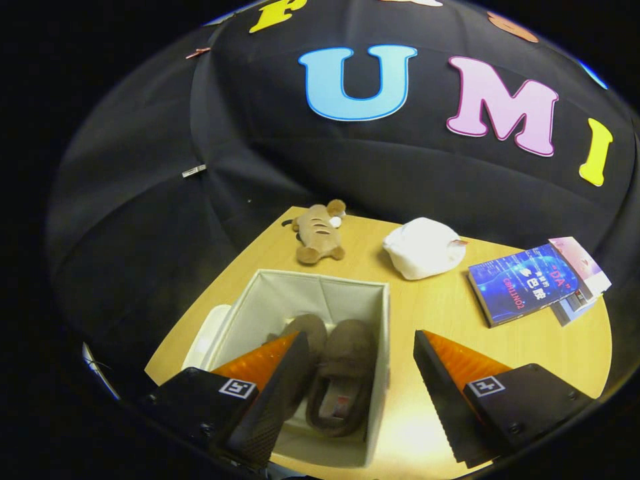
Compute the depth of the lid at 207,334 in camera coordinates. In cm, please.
39 cm
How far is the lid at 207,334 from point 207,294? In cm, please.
14 cm
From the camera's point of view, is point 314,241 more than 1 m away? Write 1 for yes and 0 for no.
0
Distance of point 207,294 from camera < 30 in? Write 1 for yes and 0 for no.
1
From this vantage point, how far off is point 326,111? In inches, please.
22 in
